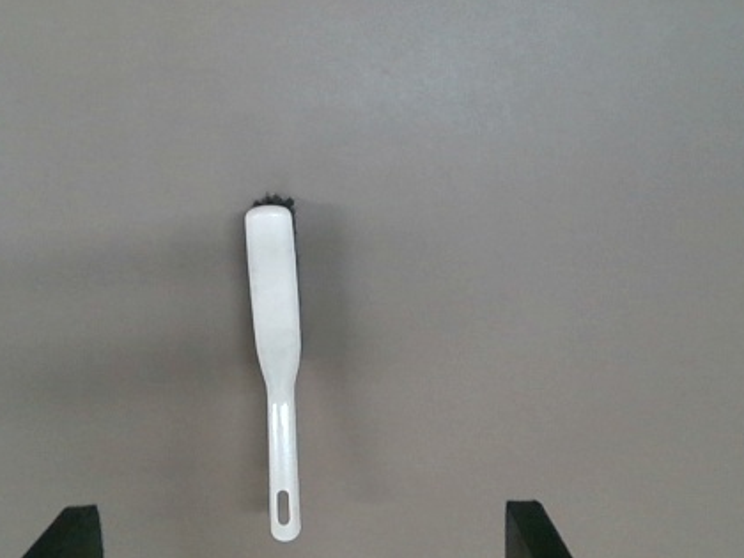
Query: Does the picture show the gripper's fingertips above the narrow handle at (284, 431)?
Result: No.
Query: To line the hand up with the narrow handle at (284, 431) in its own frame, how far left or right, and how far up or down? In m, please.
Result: To line the gripper up with the narrow handle at (284, 431) in its own frame, it should move 0.043 m to the left and 0.136 m down.
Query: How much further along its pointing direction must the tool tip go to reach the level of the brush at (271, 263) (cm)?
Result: Around 40.1 cm forward.
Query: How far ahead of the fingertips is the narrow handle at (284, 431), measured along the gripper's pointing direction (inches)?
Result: 16.7 in along the approach axis.
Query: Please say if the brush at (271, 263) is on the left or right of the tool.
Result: Easy: left.
